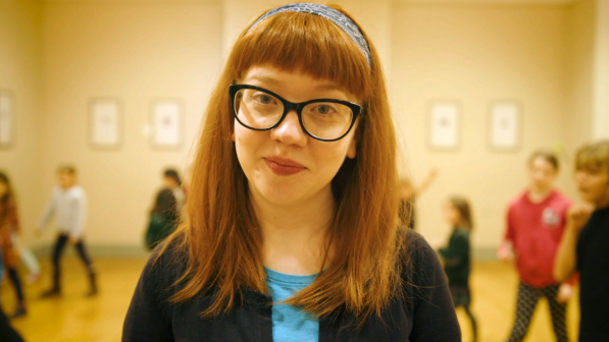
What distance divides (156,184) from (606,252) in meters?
5.37

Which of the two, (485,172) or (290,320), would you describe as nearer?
(290,320)

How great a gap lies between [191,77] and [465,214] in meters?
4.27

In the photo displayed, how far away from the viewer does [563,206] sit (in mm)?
2727

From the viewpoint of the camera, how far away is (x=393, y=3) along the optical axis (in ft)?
18.5

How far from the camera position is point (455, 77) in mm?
5722

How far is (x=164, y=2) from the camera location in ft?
18.7

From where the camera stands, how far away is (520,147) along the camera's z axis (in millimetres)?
5754

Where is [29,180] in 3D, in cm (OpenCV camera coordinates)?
(-381, 13, 559)

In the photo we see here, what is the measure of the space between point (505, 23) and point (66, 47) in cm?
626

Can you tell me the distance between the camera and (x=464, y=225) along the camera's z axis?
301 cm

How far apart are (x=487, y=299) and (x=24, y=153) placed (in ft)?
19.9

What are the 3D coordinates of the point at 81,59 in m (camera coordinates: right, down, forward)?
(-3.23, -1.61, 5.84)

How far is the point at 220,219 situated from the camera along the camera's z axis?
0.96 metres

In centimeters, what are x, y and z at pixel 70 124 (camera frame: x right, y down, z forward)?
(-341, -68, 591)

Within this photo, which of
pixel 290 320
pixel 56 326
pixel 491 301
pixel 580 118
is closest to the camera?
pixel 290 320

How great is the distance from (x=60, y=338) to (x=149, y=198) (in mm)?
2896

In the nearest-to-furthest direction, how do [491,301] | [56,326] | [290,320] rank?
[290,320], [56,326], [491,301]

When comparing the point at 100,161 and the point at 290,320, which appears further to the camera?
the point at 100,161

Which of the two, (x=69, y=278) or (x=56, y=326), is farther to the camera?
(x=69, y=278)

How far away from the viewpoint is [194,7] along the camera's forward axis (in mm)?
5666

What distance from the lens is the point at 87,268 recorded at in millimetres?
4130

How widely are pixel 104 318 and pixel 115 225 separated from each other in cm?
261
